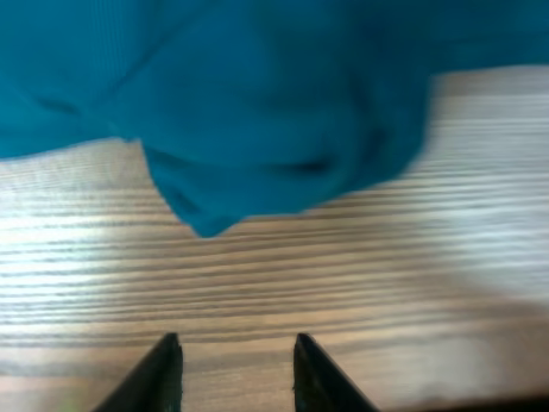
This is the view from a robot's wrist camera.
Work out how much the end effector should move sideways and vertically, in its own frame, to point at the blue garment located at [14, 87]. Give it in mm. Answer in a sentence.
The alignment correction needed for the blue garment located at [14, 87] in gripper coordinates is 97 millimetres left and 49 millimetres up.

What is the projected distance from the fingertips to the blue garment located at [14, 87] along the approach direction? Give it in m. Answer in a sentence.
The blue garment located at [14, 87] lies ahead of the gripper tips, along the gripper axis, by 0.101 metres.

